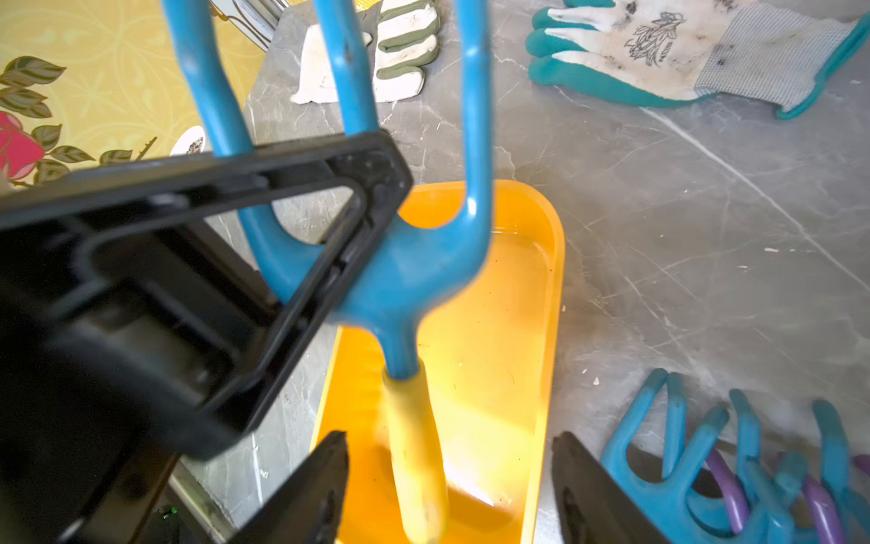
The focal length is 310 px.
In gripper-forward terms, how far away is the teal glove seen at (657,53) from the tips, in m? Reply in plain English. The approach depth from the fingertips to the teal glove seen at (657,53) is about 0.227 m.
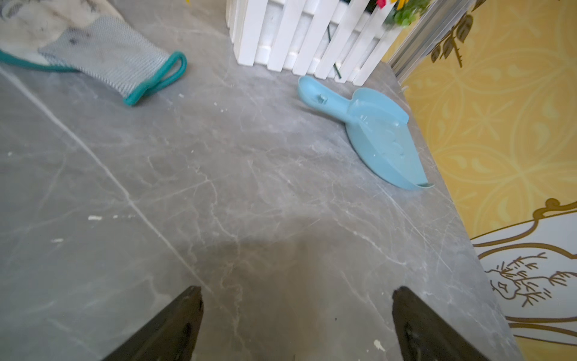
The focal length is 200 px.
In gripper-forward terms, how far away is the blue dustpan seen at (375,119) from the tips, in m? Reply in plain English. The approach depth from the fingertips to the blue dustpan seen at (375,119) is about 0.236 m.
